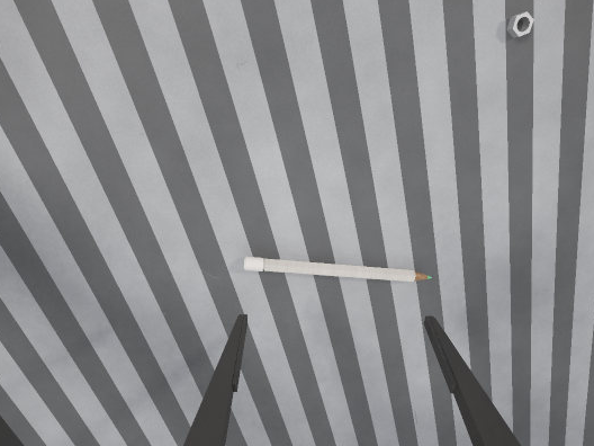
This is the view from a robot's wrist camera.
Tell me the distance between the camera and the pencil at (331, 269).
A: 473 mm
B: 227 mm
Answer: B
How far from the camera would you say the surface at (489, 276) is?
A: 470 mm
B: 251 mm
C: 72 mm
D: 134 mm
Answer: B
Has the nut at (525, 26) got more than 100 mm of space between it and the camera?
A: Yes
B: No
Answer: A
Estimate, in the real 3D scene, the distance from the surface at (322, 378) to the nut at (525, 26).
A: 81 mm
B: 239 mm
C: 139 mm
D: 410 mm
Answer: B
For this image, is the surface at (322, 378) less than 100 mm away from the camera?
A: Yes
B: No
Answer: B
